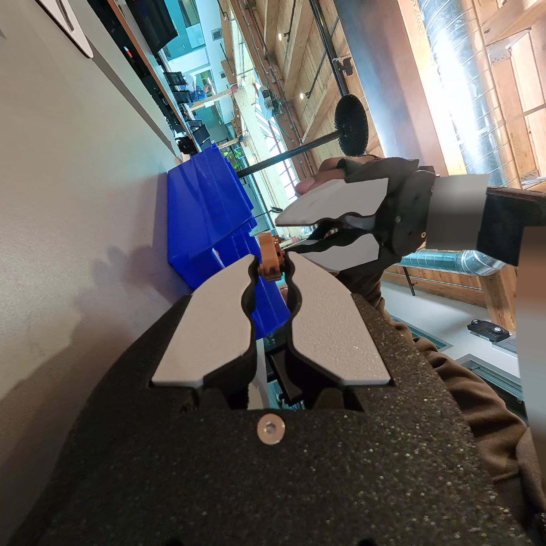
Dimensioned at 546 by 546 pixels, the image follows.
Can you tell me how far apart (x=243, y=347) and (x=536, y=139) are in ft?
10.114

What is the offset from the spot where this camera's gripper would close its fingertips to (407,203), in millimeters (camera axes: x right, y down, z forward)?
(109, -47, 41)

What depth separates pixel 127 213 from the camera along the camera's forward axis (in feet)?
0.661

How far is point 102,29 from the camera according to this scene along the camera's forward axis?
15.64 inches

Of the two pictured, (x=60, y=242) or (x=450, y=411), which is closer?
(x=450, y=411)

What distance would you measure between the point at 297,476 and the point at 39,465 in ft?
0.289

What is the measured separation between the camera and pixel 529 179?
200.1cm

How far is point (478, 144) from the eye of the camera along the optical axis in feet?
5.255

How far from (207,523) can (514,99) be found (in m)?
3.103

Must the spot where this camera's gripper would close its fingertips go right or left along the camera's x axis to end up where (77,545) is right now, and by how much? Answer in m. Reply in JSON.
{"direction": "left", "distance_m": 0.030}

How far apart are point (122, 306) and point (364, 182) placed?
184 mm

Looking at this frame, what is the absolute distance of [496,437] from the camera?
267 mm

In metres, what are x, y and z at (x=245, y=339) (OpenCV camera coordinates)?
(-0.009, 0.022, 0.075)

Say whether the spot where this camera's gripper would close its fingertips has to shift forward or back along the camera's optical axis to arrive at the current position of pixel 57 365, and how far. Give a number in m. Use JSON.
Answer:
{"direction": "back", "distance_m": 0.053}

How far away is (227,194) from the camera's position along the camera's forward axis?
0.286m

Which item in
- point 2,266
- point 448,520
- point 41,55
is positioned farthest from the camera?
point 41,55

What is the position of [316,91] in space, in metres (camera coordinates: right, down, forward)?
(0.888, -3.684, 4.662)

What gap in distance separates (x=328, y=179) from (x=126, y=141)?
0.261 m

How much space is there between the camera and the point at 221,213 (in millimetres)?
262

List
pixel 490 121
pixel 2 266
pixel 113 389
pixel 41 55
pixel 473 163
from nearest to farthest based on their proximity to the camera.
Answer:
pixel 113 389, pixel 2 266, pixel 41 55, pixel 490 121, pixel 473 163

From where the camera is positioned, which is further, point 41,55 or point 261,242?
point 41,55

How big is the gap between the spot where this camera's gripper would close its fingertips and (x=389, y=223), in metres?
0.114

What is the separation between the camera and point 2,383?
73mm

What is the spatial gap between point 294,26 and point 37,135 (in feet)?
19.359

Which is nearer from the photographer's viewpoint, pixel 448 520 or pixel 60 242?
pixel 448 520

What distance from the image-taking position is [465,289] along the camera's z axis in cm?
304.5

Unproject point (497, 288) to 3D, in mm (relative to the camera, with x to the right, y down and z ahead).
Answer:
(2117, 146, 2162)
